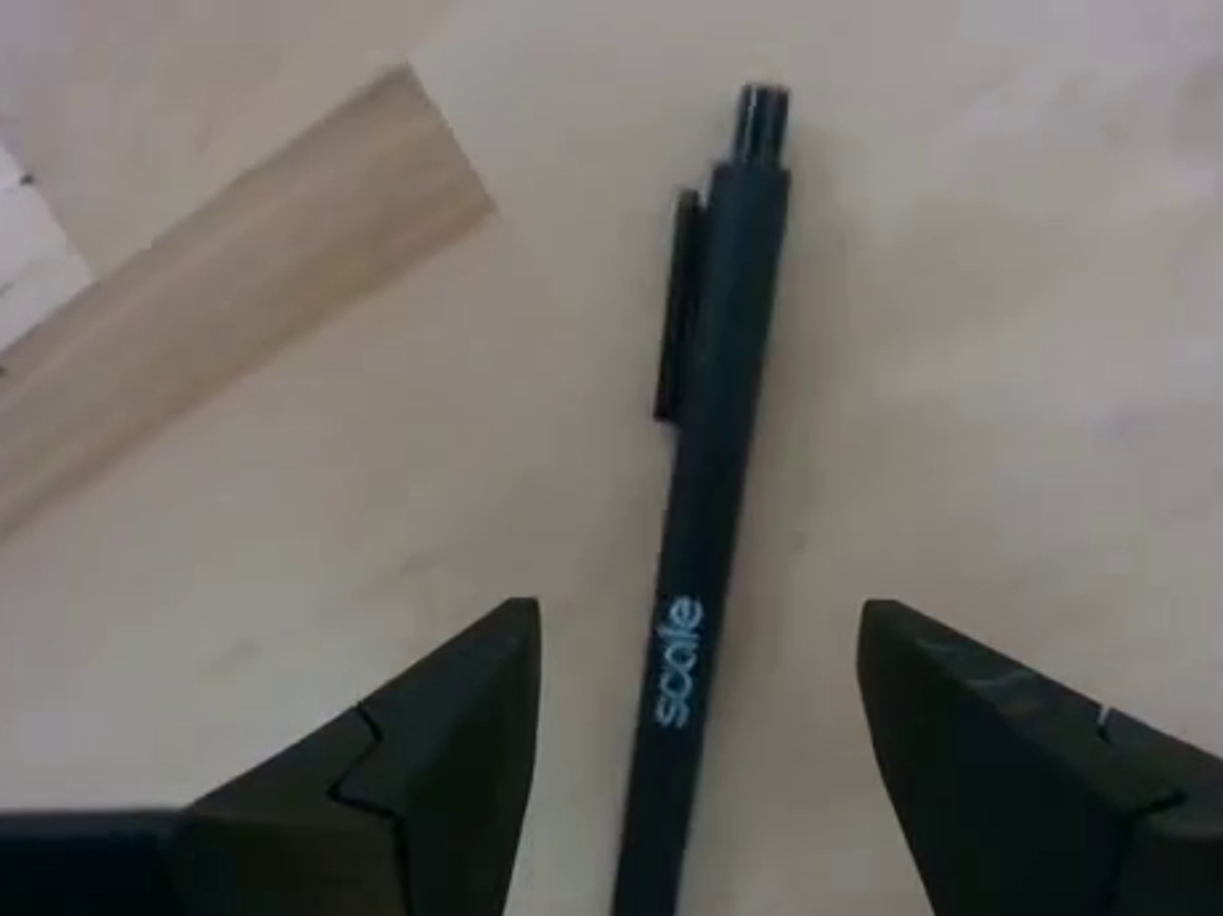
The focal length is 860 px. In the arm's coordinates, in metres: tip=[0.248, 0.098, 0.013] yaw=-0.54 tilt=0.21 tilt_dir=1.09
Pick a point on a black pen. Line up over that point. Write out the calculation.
Black pen: pixel (683, 505)
Where the gripper would land: (701, 619)
Offset right in the picture: about -0.002 m
Offset up in the picture: about 0.015 m
Picture right, in the arm's axes = (cos(yaw), sin(yaw)) = (cos(-0.54), sin(-0.54)) = (0.858, -0.514)
Picture up, in the arm's axes = (-sin(yaw), cos(yaw)) = (0.514, 0.858)
Move = offset right * picture right + offset up * picture up = -0.002 * (0.858, -0.514) + 0.015 * (0.514, 0.858) = (0.006, 0.014) m
New position = tip + move = (0.248, 0.098) + (0.006, 0.014) = (0.254, 0.112) m
Length of the move = sqrt(0.006^2 + 0.014^2) = 0.015 m
Lined up before moving (within 0.02 m)? 0.015 < 0.02, so yes
